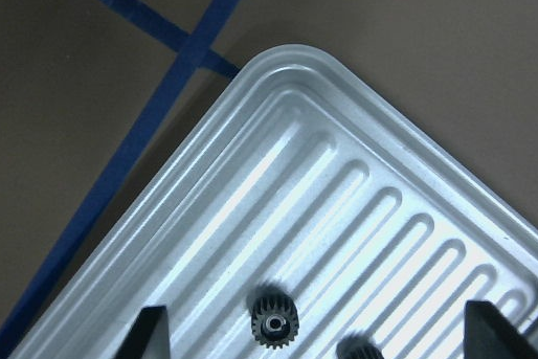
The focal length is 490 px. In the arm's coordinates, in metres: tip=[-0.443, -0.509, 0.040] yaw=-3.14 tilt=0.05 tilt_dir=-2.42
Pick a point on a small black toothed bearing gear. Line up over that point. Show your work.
Small black toothed bearing gear: at (273, 311)
Going straight down, the gripper lands at: (298, 253)
Error right in the picture ≈ -0.012 m
Error up in the picture ≈ -0.023 m
Picture right, in the arm's axes = (cos(yaw), sin(yaw)) = (cos(-3.14), sin(-3.14)) = (-1.000, -0.002)
Picture up, in the arm's axes = (-sin(yaw), cos(yaw)) = (0.002, -1.000)
Move = error right * picture right + error up * picture up = -0.012 * (-1.000, -0.002) + (-0.023) * (0.002, -1.000) = (0.012, 0.023) m
Target = tip + move = (-0.443, -0.509) + (0.012, 0.023) = (-0.431, -0.486) m
Length of the move = sqrt(0.012^2 + 0.023^2) = 0.026 m
Lined up to begin with (within 0.02 m)? 0.026 >= 0.02, so no
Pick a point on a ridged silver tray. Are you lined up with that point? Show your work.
Ridged silver tray: at (304, 188)
Going straight down, the gripper lands at: (298, 253)
Error right in the picture ≈ 0.003 m
Error up in the picture ≈ 0.030 m
Picture right, in the arm's axes = (cos(yaw), sin(yaw)) = (cos(-3.14), sin(-3.14)) = (-1.000, -0.002)
Picture up, in the arm's axes = (-sin(yaw), cos(yaw)) = (0.002, -1.000)
Move = error right * picture right + error up * picture up = 0.003 * (-1.000, -0.002) + 0.030 * (0.002, -1.000) = (-0.003, -0.030) m
Target = tip + move = (-0.443, -0.509) + (-0.003, -0.030) = (-0.446, -0.539) m
Length of the move = sqrt((-0.003)^2 + (-0.030)^2) = 0.030 m
Lined up (within 0.02 m)? 0.030 >= 0.02, so no
